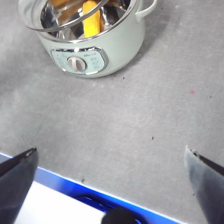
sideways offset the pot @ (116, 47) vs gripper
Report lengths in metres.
right 0.003m

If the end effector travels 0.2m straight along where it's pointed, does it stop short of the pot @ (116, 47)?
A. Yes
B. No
A

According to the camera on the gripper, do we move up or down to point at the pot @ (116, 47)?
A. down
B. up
B

